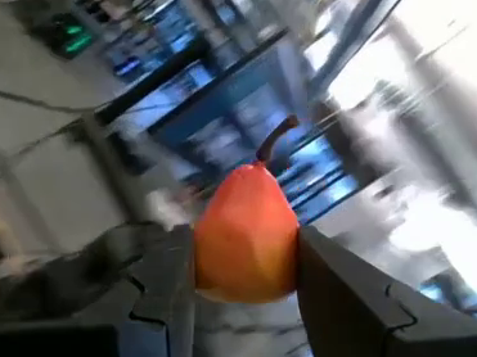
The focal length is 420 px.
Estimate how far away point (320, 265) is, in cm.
8.4
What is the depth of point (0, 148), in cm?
252.4
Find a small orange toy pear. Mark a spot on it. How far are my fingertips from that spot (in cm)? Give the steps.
Where the fingertips would meet: at (246, 241), depth ≈ 11.0 cm
Small orange toy pear: at (246, 229), depth ≈ 10.2 cm
Ahead = object depth - fingertip depth = 10.2 - 11.0 = -0.8 cm
Right of the fingertips ≈ -0.1 cm
Down from the fingertips ≈ -0.4 cm
Straight-line distance = sqrt(ahead^2 + right^2 + down^2) = sqrt((-0.8)^2 + (-0.1)^2 + (-0.4)^2) = 0.9 cm
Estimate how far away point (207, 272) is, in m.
0.10
